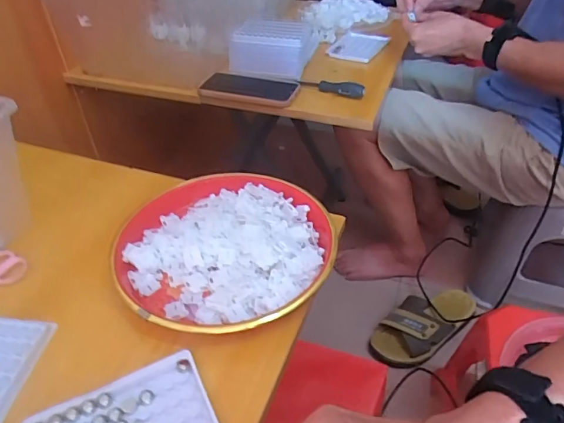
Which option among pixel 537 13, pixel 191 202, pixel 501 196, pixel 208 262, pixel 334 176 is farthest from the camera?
pixel 334 176

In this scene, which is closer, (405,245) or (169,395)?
(169,395)

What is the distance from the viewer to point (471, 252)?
3.646ft

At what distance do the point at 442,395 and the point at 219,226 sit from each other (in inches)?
25.49

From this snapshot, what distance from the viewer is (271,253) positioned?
0.432 metres

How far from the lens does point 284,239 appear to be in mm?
449

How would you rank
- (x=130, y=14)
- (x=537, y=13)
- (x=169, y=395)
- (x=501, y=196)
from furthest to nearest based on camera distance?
(x=130, y=14) → (x=501, y=196) → (x=537, y=13) → (x=169, y=395)

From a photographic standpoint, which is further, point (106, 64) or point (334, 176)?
point (334, 176)

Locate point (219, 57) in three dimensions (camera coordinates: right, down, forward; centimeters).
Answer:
(-12.3, -30.3, 86.4)

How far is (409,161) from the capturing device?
0.854 metres

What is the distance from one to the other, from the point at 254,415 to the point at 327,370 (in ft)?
1.632

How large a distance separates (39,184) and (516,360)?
0.659 metres

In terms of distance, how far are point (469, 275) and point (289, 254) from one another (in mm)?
810

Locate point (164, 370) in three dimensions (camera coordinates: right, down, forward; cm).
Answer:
(-9.6, 13.0, 36.0)

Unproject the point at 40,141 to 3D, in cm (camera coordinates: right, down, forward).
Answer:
(-46.5, -13.4, 84.2)

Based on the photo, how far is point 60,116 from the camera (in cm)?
84.5

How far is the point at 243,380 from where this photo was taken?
1.176 ft

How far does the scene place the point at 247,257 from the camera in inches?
16.96

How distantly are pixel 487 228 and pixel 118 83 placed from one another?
937mm

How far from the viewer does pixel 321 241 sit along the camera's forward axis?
0.467m

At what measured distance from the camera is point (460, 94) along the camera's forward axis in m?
0.958

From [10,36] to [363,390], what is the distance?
33.86 inches

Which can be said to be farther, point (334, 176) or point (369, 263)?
point (334, 176)
